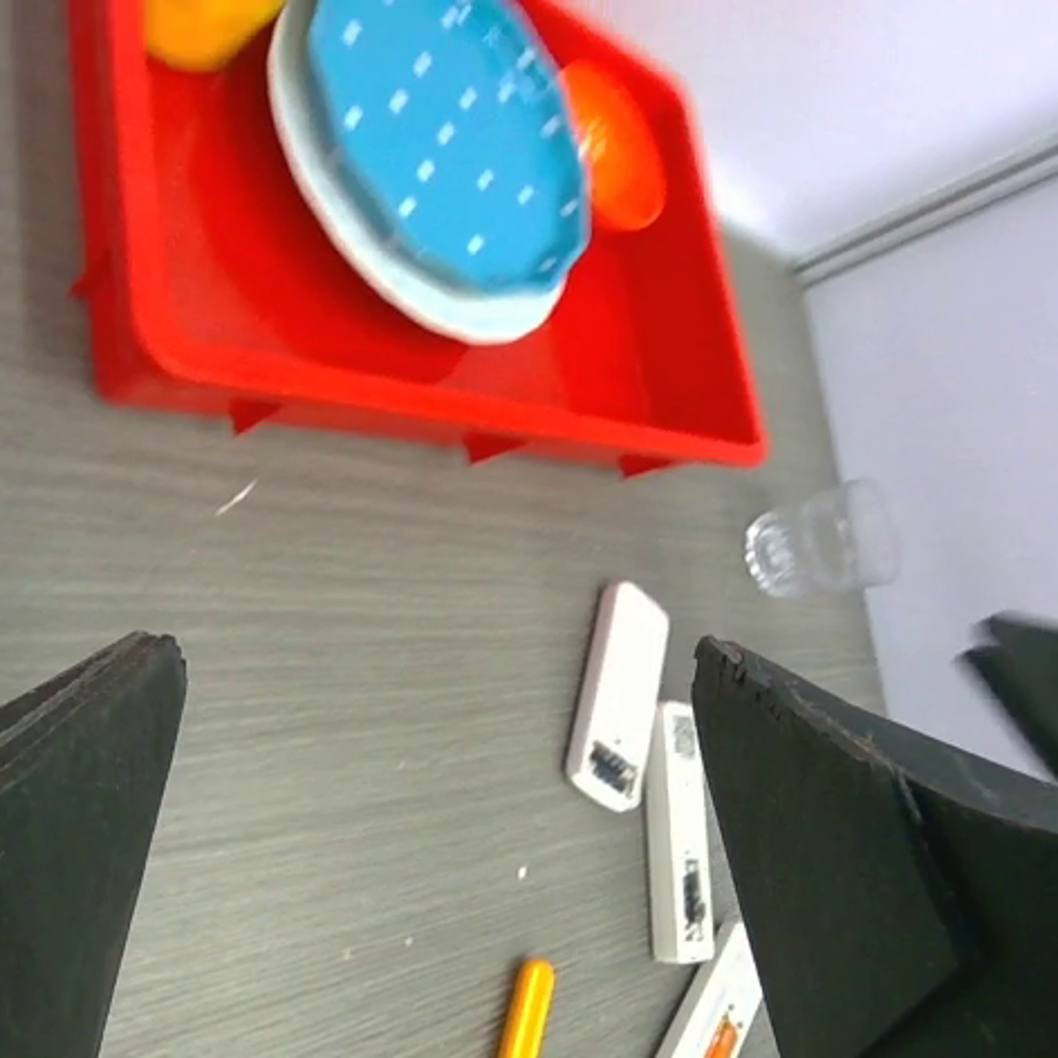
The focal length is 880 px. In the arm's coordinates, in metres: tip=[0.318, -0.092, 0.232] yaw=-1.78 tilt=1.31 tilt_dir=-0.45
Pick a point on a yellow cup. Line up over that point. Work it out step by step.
Yellow cup: pixel (191, 34)
Where the gripper would land: (14, 756)
Gap right in the picture ≈ 0.013 m
Gap up in the picture ≈ 0.313 m
Picture right, in the arm's axes = (cos(yaw), sin(yaw)) = (cos(-1.78), sin(-1.78)) = (-0.208, -0.978)
Picture up, in the arm's axes = (-sin(yaw), cos(yaw)) = (0.978, -0.208)
Move = gap right × picture right + gap up × picture up = 0.013 × (-0.208, -0.978) + 0.313 × (0.978, -0.208) = (0.303, -0.078) m
Target = tip + move = (0.318, -0.092) + (0.303, -0.078) = (0.621, -0.170) m
Distance to move = √(0.303² + (-0.078)²) = 0.313 m
Already lined up (within 0.02 m)? 0.313 ≥ 0.02, so no
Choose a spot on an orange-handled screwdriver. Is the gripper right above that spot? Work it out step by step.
Orange-handled screwdriver: pixel (530, 1007)
Where the gripper would land: (14, 756)
Gap right in the picture ≈ 0.249 m
Gap up in the picture ≈ -0.102 m
Picture right, in the arm's axes = (cos(yaw), sin(yaw)) = (cos(-1.78), sin(-1.78)) = (-0.208, -0.978)
Picture up, in the arm's axes = (-sin(yaw), cos(yaw)) = (0.978, -0.208)
Move = gap right × picture right + gap up × picture up = 0.249 × (-0.208, -0.978) + (-0.102) × (0.978, -0.208) = (-0.152, -0.222) m
Target = tip + move = (0.318, -0.092) + (-0.152, -0.222) = (0.166, -0.314) m
Distance to move = √((-0.152)² + (-0.222)²) = 0.269 m
Lined up (within 0.02 m)? 0.269 ≥ 0.02, so no
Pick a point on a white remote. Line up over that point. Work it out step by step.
White remote: pixel (610, 745)
Where the gripper would land: (14, 756)
Gap right in the picture ≈ 0.315 m
Gap up in the picture ≈ 0.028 m
Picture right, in the arm's axes = (cos(yaw), sin(yaw)) = (cos(-1.78), sin(-1.78)) = (-0.208, -0.978)
Picture up, in the arm's axes = (-sin(yaw), cos(yaw)) = (0.978, -0.208)
Move = gap right × picture right + gap up × picture up = 0.315 × (-0.208, -0.978) + 0.028 × (0.978, -0.208) = (-0.038, -0.314) m
Target = tip + move = (0.318, -0.092) + (-0.038, -0.314) = (0.280, -0.406) m
Distance to move = √((-0.038)² + (-0.314)²) = 0.316 m
Already lined up (within 0.02 m)? 0.316 ≥ 0.02, so no
